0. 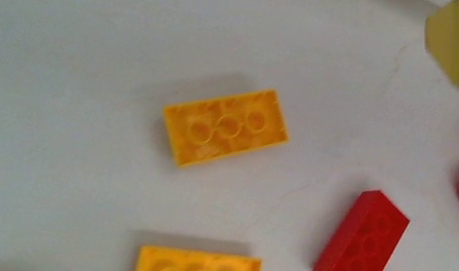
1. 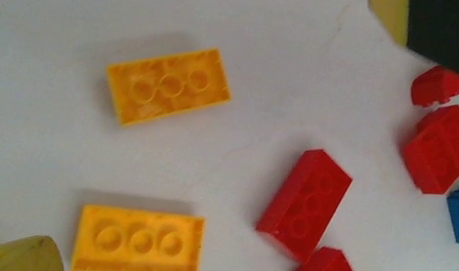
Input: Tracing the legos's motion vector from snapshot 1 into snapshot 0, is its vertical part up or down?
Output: Down.
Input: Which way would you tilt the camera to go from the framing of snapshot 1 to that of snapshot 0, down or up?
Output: Up.
